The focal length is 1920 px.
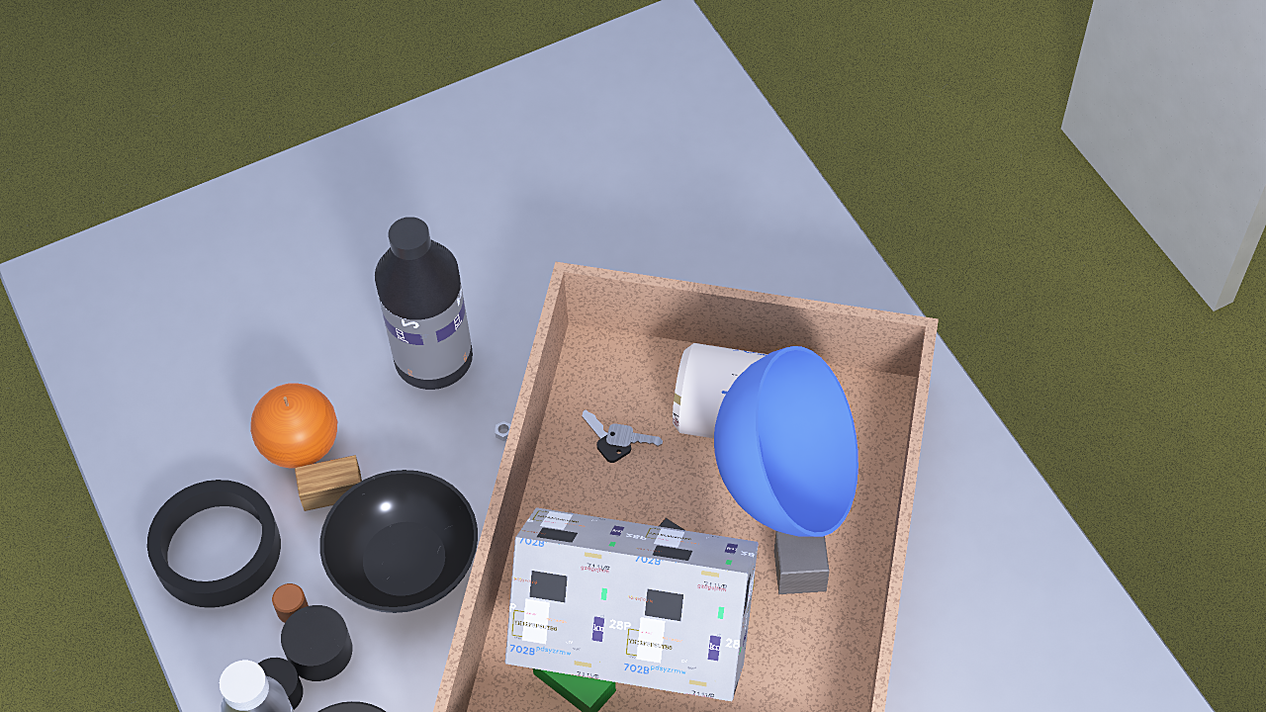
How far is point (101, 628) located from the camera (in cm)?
243.3

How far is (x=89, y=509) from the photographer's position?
8.290ft

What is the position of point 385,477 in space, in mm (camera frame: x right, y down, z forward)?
(-187, 91, 1450)

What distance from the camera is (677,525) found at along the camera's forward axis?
1429mm

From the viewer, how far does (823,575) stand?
55.13 inches

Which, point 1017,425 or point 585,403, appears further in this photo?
point 1017,425

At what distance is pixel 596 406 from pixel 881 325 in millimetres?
232

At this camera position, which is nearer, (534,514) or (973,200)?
(534,514)

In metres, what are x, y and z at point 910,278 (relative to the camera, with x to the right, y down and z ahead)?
(0.390, -0.109, 2.699)

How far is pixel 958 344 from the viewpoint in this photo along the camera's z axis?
263.7cm

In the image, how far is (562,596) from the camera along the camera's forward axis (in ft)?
4.307

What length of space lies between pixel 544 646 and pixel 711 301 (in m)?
0.320

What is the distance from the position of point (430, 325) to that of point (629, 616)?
11.52 inches

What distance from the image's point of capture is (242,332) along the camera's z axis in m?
1.566

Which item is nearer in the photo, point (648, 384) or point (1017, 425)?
point (648, 384)

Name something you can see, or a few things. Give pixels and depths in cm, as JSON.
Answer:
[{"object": "bottle", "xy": [423, 308], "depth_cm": 143.7}]

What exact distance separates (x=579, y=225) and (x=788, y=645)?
0.418 metres

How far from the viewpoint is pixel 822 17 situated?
2.971 meters
